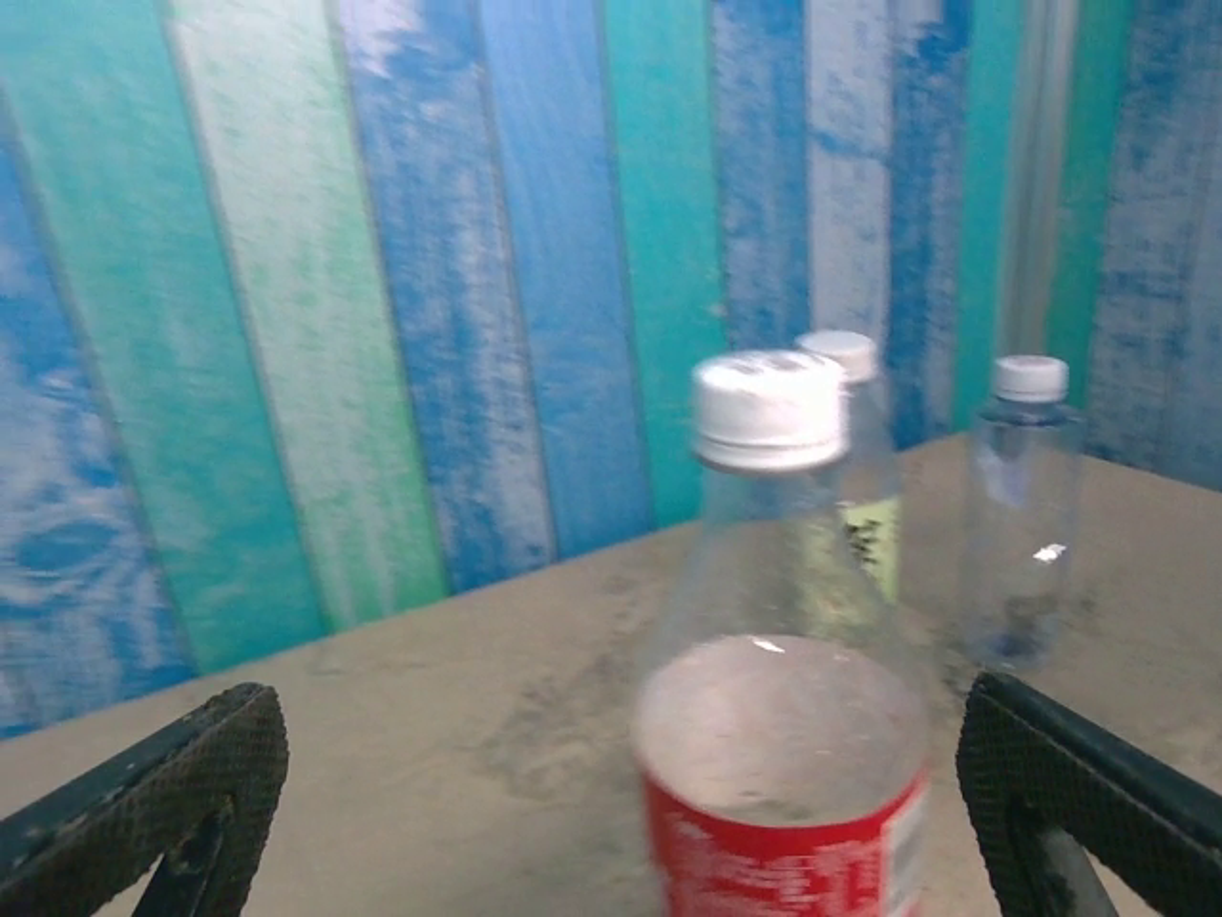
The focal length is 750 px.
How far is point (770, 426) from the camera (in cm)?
14.4
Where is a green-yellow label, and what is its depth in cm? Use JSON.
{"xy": [871, 524], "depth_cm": 40.9}
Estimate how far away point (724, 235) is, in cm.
64.1
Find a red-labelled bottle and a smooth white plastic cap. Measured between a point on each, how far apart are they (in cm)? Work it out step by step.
Red-labelled bottle: pixel (778, 717), depth ≈ 15.5 cm
Smooth white plastic cap: pixel (770, 405), depth ≈ 14.2 cm
Offset in the image plane ≈ 6.4 cm
Depth offset = 15.5 - 14.2 = 1.3 cm
Distance = √(offset in the image plane² + depth offset²) = √(6.4² + 1.3²) = 6.5 cm
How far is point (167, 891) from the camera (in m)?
0.081
